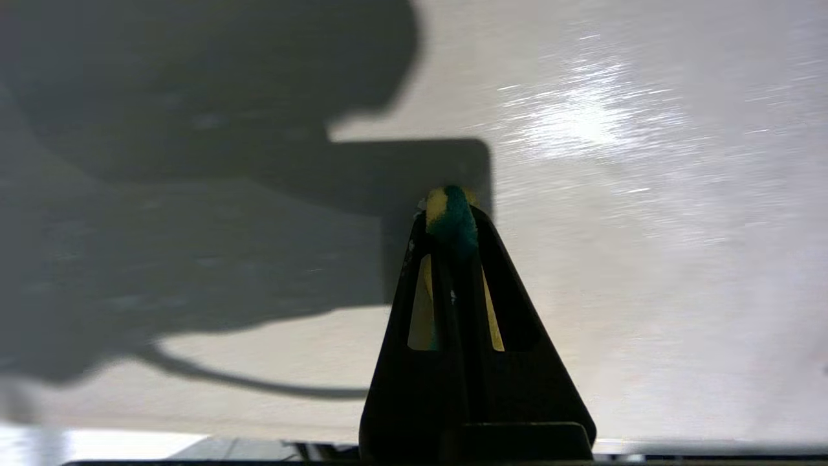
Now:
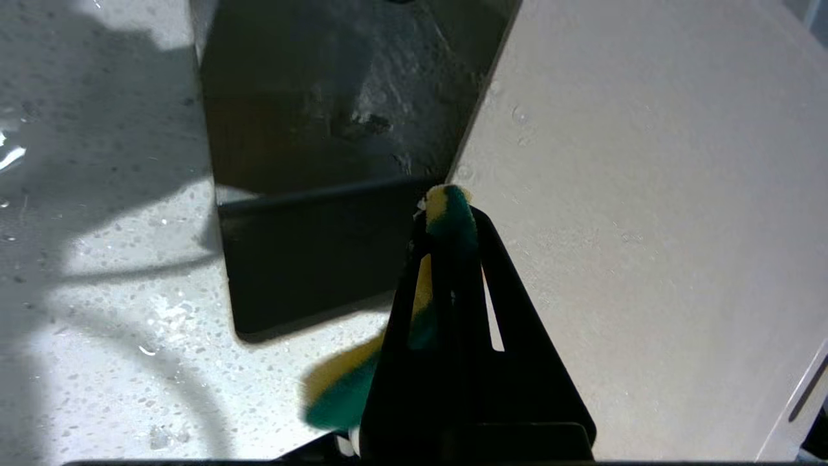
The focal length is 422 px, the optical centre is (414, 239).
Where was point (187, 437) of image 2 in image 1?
out of view
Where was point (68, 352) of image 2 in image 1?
out of view
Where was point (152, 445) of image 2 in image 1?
out of view
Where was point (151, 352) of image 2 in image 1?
out of view
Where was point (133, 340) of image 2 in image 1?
out of view
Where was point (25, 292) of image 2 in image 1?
out of view
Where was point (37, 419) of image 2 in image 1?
out of view
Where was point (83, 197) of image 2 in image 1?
out of view
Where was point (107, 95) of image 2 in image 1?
out of view
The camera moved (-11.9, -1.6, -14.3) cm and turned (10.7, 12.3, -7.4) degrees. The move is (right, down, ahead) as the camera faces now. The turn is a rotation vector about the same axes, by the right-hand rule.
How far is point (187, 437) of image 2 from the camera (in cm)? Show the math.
In image 1: out of view, so can't triangulate
Depth by eye ~ 25.2 cm
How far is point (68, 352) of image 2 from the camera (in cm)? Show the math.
In image 1: out of view, so can't triangulate
Depth by eye ~ 20.2 cm
